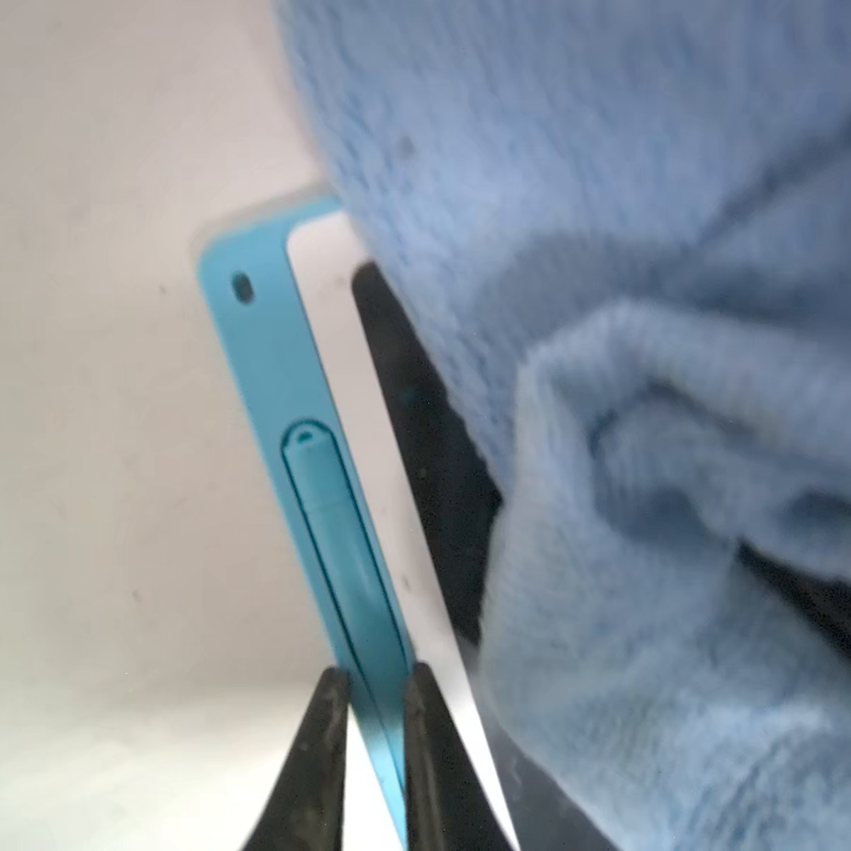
Must the end effector translate rightward to align with the blue cloth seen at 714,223?
=> Yes
Depth to the blue cloth, please. (Unit: cm) Leave out the unit.
=> 6.6
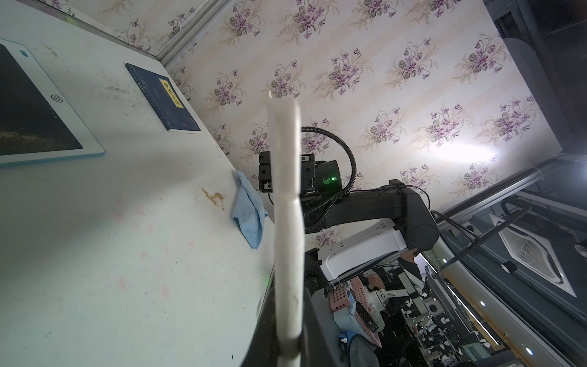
Must the end effector translate rightward to align with the tablet?
=> No
Depth to the tablet, please. (Unit: cm) Leave out the unit.
=> 29.7
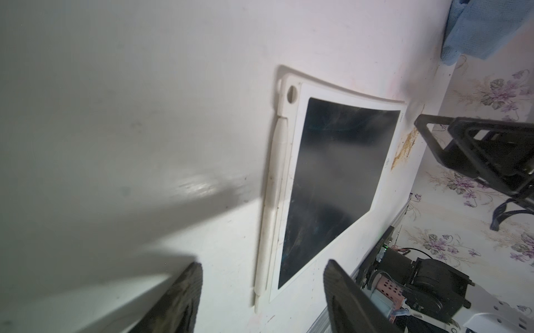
Must the end effector translate rightward to align with the blue cloth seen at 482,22?
=> Yes
Depth to the white-framed tablet, please. (Unit: cm) Leave out the unit.
=> 15.7
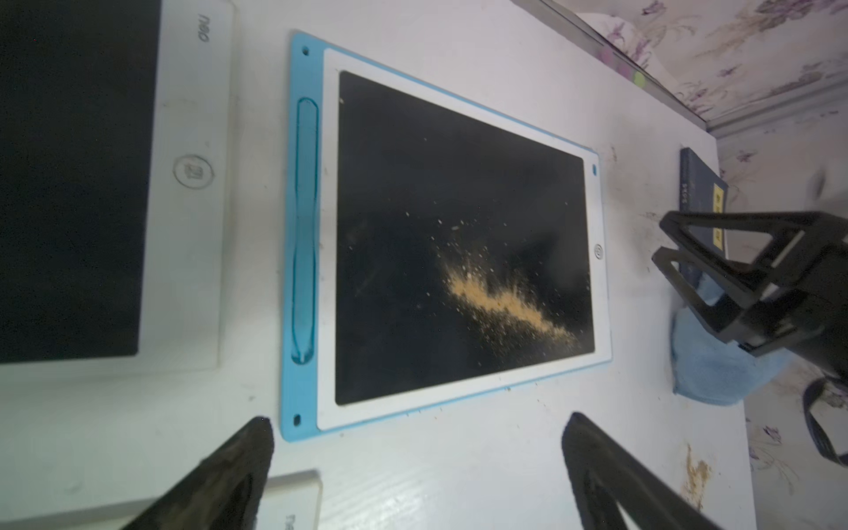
Must the end effector translate rightward to align with the white tablet seen at 445,278?
=> Yes
Depth to the blue cloth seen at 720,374, please. (Unit: cm) Leave out the unit.
=> 31.5
